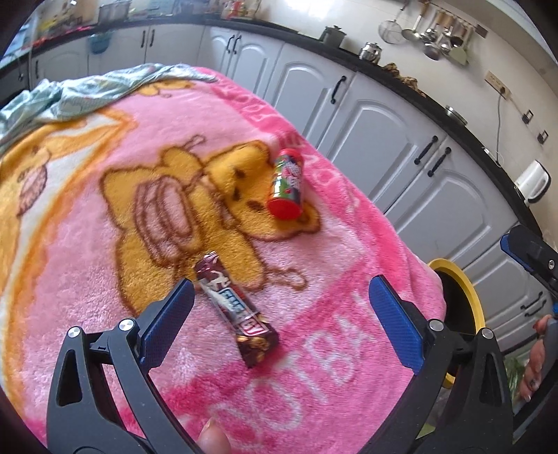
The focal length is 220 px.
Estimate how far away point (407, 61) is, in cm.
78.9
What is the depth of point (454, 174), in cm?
51.5
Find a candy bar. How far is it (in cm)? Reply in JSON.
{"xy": [237, 311], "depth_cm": 13.2}
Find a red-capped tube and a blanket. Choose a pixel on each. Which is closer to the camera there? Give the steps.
Red-capped tube: pixel (287, 185), depth ≈ 20.1 cm
Blanket: pixel (105, 227), depth ≈ 13.7 cm
Compare the depths: 13.7 < 20.1
Closer: blanket
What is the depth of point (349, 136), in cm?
75.5
